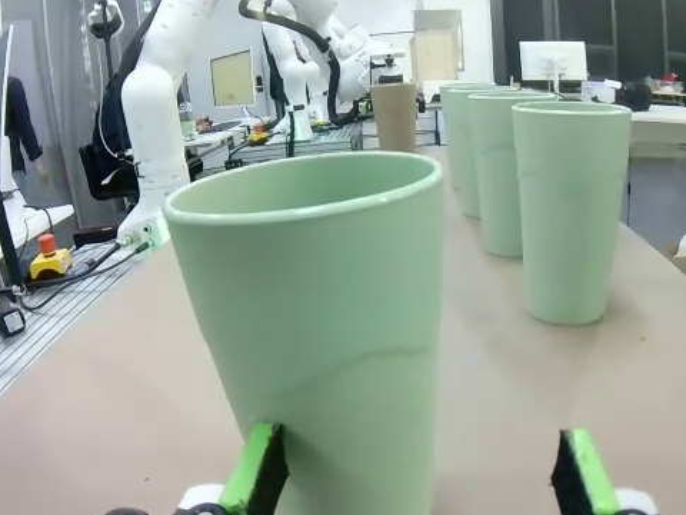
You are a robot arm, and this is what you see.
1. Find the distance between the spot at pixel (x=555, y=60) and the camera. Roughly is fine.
15 feet
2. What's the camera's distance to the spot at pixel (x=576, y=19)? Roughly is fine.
16 feet
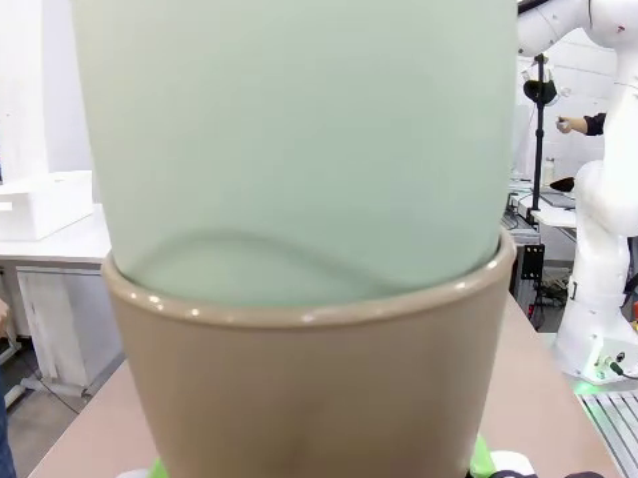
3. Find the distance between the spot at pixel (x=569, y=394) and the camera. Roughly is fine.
2 feet
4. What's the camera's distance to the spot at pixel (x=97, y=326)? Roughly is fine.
7 feet
